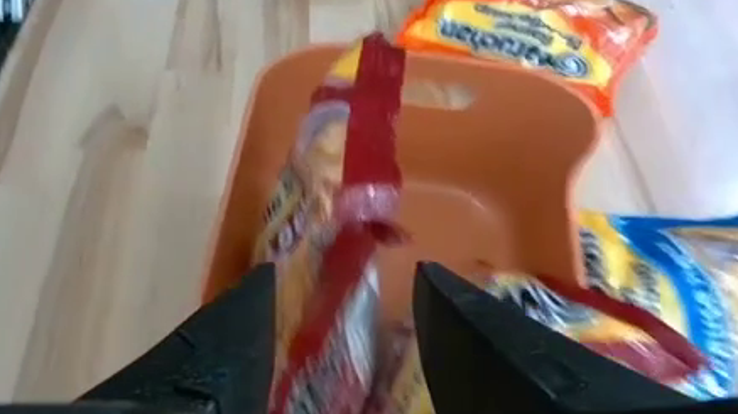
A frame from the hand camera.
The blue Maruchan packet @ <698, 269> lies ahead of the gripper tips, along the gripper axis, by 111 millimetres.
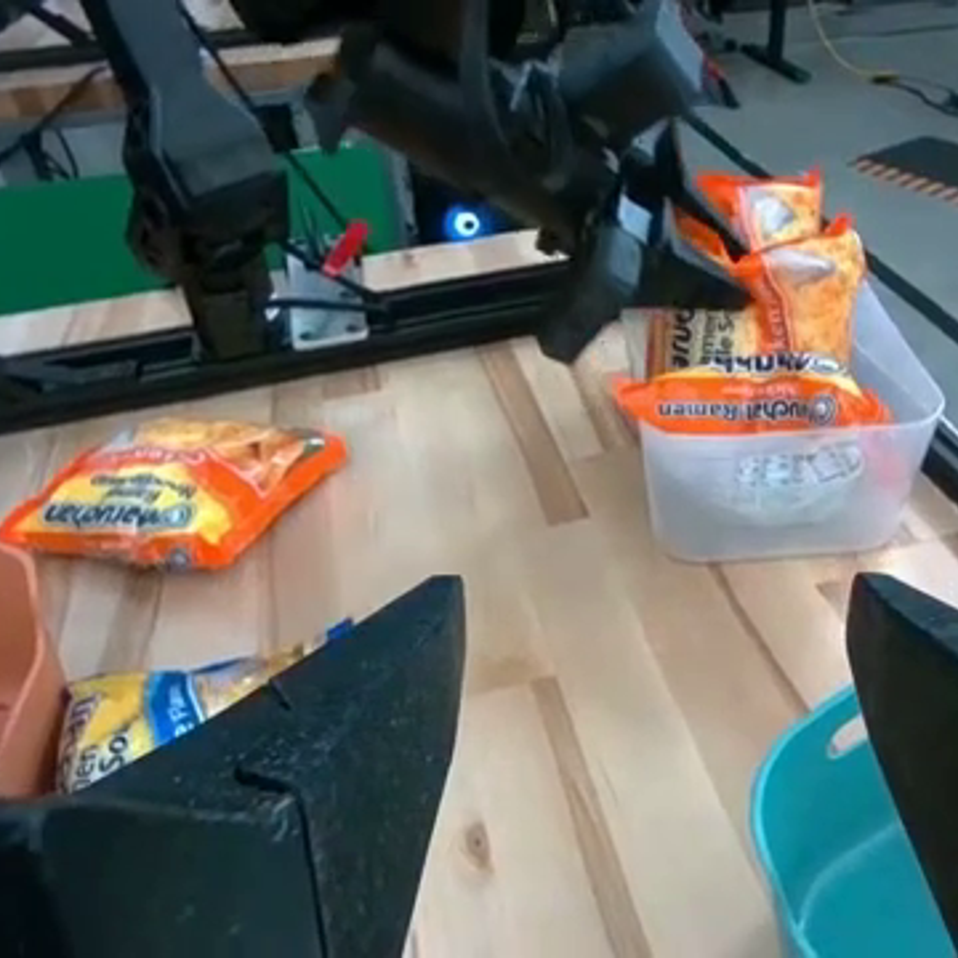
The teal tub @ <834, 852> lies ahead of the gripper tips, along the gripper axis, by 138 millimetres.
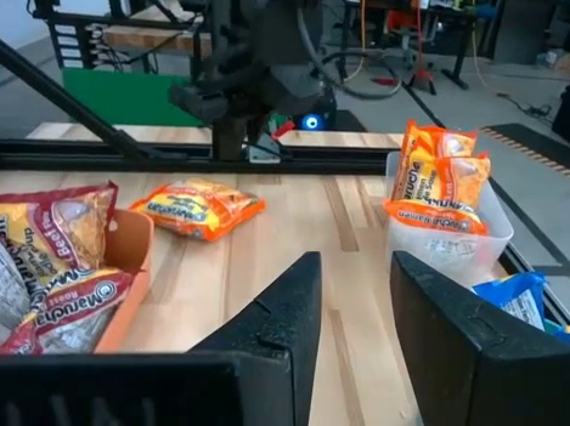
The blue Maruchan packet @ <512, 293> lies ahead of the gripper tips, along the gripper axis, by 157 millimetres.
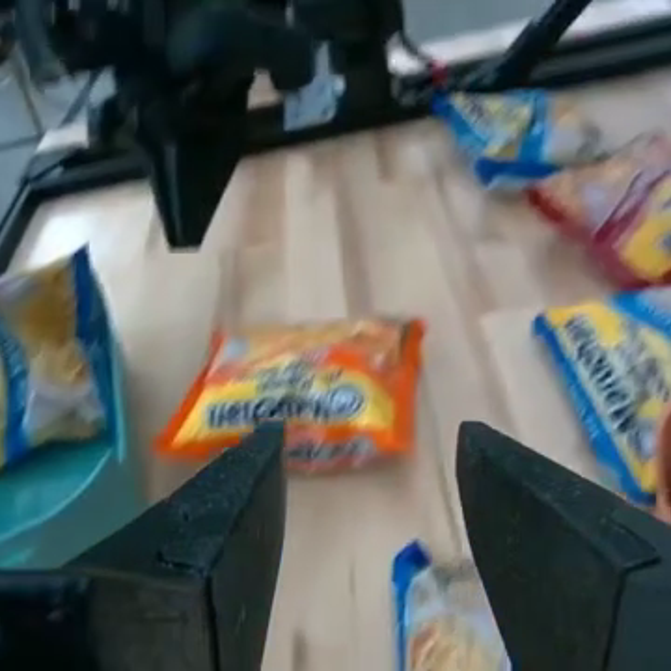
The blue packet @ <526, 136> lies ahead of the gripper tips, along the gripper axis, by 408 millimetres.
